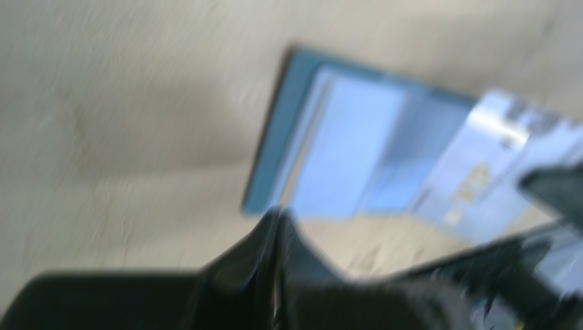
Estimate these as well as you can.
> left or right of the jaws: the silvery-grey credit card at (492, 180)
right
